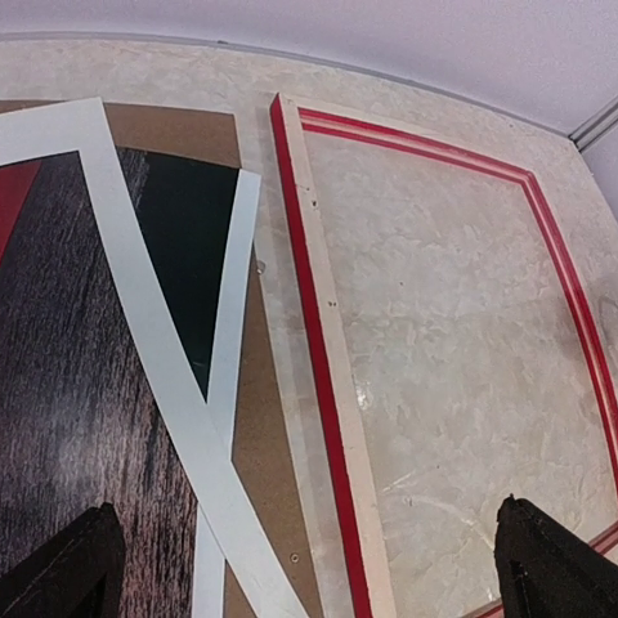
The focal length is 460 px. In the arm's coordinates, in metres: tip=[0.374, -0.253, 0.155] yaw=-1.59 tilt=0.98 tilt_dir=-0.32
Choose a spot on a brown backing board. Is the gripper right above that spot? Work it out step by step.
Brown backing board: at (204, 135)
Where the gripper would land: (194, 526)
Error right in the image ≈ -0.017 m, ignoring height (the point only appears right of the landing spot because of the viewpoint)
Error up in the image ≈ 0.262 m
Image right, in the arm's axes = (cos(yaw), sin(yaw)) = (cos(-1.59), sin(-1.59)) = (-0.019, -1.000)
Image up, in the arm's axes = (-sin(yaw), cos(yaw)) = (1.000, -0.019)
Move = error right · image right + error up · image up = -0.017 · (-0.019, -1.000) + 0.262 · (1.000, -0.019) = (0.262, 0.012) m
New position = tip + move = (0.374, -0.253) + (0.262, 0.012) = (0.636, -0.241) m
Distance to move = √(0.262² + 0.012²) = 0.262 m
Lined up (within 0.02 m)? 0.262 ≥ 0.02, so no
